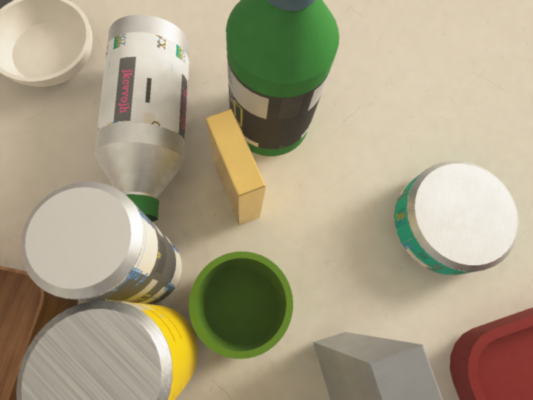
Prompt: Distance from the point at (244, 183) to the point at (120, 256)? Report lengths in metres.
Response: 0.090

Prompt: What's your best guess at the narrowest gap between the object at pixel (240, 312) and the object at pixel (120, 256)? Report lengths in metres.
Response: 0.016

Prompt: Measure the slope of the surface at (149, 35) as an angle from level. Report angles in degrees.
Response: 12

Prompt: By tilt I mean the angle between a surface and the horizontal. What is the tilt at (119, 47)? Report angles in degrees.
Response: 27

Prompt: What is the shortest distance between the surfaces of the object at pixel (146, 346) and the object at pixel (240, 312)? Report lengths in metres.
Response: 0.005

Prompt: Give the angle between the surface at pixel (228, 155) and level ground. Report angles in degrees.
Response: 0

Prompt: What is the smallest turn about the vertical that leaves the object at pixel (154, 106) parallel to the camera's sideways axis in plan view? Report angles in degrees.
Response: 89

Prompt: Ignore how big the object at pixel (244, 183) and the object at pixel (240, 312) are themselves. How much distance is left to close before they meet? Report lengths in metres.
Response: 0.027

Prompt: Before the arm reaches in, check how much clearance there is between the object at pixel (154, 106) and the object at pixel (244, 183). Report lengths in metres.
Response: 0.020

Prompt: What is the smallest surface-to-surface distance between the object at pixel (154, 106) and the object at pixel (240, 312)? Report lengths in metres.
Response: 0.051

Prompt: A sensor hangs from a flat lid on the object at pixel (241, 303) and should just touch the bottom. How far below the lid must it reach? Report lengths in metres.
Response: 0.046

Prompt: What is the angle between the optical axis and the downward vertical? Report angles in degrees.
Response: 16

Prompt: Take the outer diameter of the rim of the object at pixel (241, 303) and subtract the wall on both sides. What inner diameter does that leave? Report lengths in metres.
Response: 0.057

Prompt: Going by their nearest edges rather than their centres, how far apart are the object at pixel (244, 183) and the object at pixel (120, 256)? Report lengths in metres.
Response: 0.050

